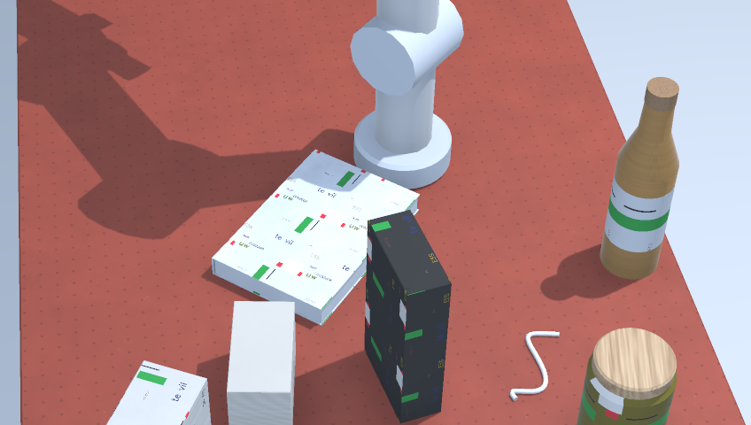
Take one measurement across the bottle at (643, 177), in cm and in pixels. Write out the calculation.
Real size ≈ 5.9 cm
Endpoints: (614, 172), (675, 183)
Size in pixels = √((675 - 614)² + (183 - 172)²) = 62 px
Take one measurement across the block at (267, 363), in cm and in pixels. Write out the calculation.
Real size ≈ 5.8 cm
Endpoints: (229, 362), (294, 364)
Size in pixels = √((294 - 229)² + (364 - 362)²) = 65 px
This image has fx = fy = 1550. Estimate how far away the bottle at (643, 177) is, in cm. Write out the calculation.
Distance from the camera = focal length × real size / size in pixels = 1550 × 5.9 / 62 = 147.5 cm
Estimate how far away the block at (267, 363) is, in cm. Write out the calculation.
Distance from the camera = focal length × real size / size in pixels = 1550 × 5.8 / 65 = 138.3 cm
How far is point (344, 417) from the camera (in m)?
1.45
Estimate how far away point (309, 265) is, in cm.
155.5
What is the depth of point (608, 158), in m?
1.71
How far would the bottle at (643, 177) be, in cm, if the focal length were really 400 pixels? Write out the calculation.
Distance from the camera = focal length × real size / size in pixels = 400 × 5.9 / 62 = 38.1 cm
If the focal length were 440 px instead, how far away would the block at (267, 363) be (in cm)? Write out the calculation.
Distance from the camera = focal length × real size / size in pixels = 440 × 5.8 / 65 = 39.3 cm
